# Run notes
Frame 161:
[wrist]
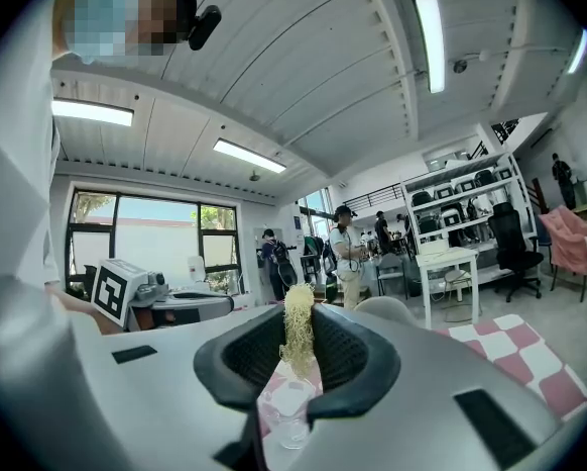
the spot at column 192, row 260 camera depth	2.46 m
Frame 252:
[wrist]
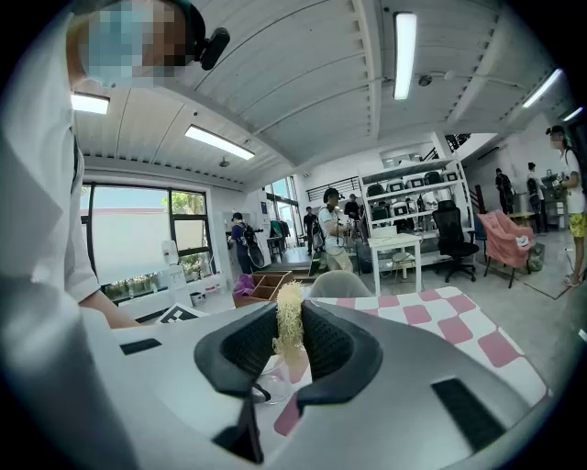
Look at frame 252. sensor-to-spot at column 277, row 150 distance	2.53 m
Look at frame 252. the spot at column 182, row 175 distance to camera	2.52 m
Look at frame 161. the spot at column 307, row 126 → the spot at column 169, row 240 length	3.27 m
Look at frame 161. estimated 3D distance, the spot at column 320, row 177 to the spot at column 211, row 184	2.52 m
